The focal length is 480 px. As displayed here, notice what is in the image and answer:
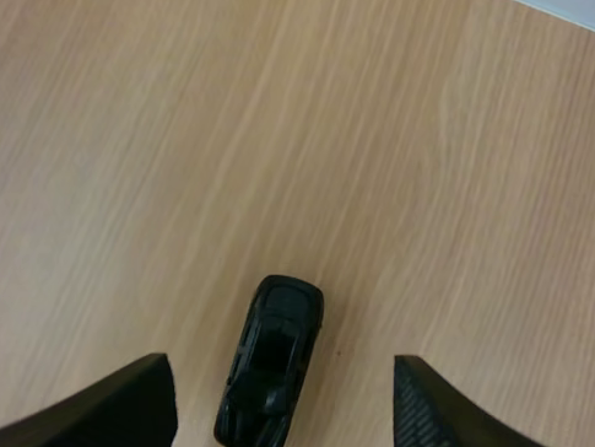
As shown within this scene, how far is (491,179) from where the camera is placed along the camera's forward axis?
20.6 cm

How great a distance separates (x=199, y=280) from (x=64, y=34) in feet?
0.402

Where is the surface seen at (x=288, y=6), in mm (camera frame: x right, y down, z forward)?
(-4, -98, 219)

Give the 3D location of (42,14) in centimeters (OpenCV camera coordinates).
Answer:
(-11.0, -9.1, 21.9)

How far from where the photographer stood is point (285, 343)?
0.176 metres

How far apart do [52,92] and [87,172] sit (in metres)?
0.039

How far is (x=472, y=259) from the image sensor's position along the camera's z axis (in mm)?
200

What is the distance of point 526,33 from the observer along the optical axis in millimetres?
216

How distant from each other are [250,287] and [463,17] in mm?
157

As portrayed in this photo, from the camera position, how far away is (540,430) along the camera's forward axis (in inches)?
7.40

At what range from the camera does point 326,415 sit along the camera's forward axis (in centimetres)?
19.0

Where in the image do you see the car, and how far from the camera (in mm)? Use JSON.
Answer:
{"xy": [270, 365], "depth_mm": 175}

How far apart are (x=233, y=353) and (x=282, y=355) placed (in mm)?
28

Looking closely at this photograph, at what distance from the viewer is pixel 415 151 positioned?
0.208m

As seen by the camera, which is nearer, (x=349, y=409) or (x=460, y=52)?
(x=349, y=409)

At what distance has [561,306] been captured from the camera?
7.74 inches
